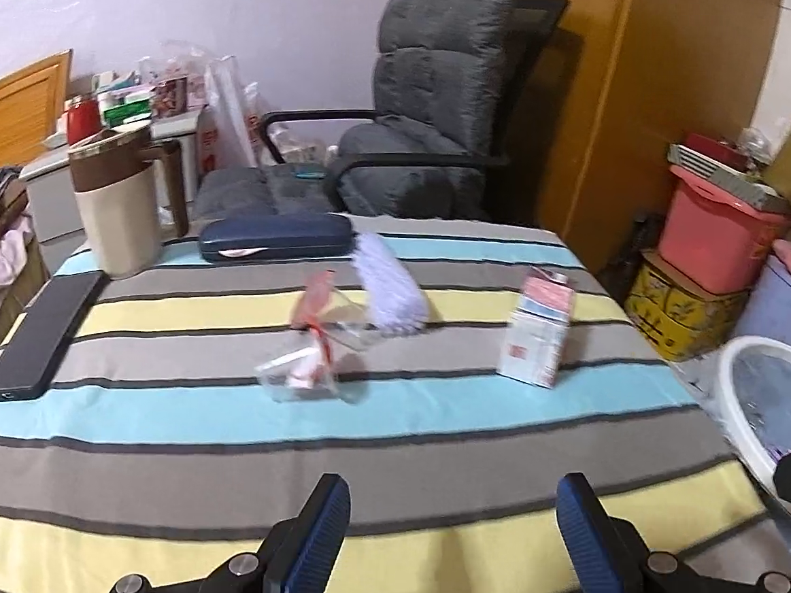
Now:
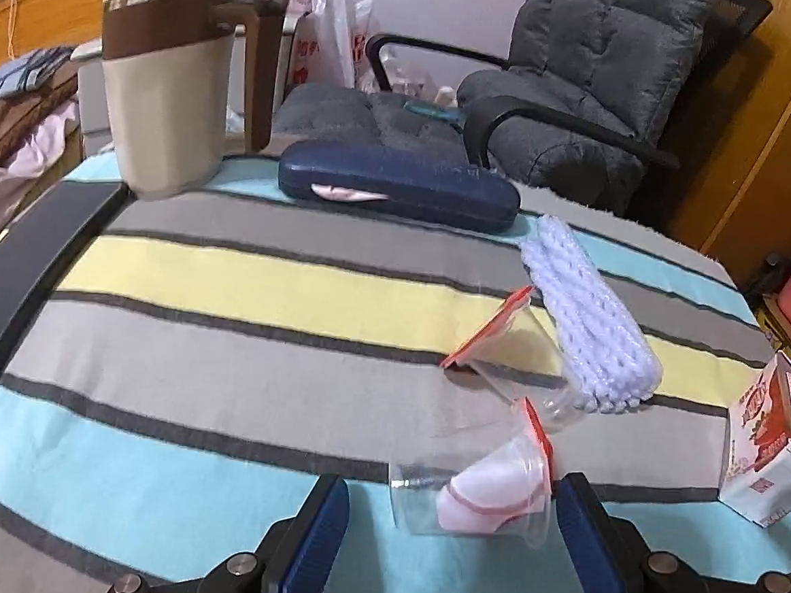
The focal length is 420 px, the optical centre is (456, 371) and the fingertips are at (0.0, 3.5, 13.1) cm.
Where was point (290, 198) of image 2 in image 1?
[209, 261]
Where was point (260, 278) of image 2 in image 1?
[197, 307]
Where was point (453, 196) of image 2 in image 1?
[307, 238]
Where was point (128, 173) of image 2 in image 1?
[104, 264]
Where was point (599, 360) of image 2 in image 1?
[388, 306]
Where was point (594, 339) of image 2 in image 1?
[387, 296]
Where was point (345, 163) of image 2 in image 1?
[238, 232]
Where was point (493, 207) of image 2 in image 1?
[333, 237]
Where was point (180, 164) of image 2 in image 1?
[137, 253]
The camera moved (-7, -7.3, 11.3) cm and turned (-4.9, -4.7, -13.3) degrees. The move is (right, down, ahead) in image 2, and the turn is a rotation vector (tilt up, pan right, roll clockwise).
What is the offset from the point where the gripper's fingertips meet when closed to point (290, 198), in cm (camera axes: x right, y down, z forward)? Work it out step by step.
Same point in image 1: (209, 261)
Lens distortion: too large to triangulate
Depth ≈ 21.6 cm
Right of the camera ≈ -9.7 cm
Down from the camera ≈ -10.1 cm
From the fingertips = (right, down, depth) - fingertips = (-9.7, -10.1, 21.6) - (0.0, 3.5, 13.1) = (-9.7, -13.6, 8.5) cm
Between the fingers? no
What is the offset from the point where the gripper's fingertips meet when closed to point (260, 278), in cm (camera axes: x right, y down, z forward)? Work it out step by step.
Same point in image 1: (197, 307)
Lens distortion: too large to triangulate
Depth ≈ 16.9 cm
Right of the camera ≈ -8.7 cm
Down from the camera ≈ -4.2 cm
From the fingertips = (right, down, depth) - fingertips = (-8.7, -4.2, 16.9) - (0.0, 3.5, 13.1) = (-8.7, -7.7, 3.8) cm
Between the fingers? no
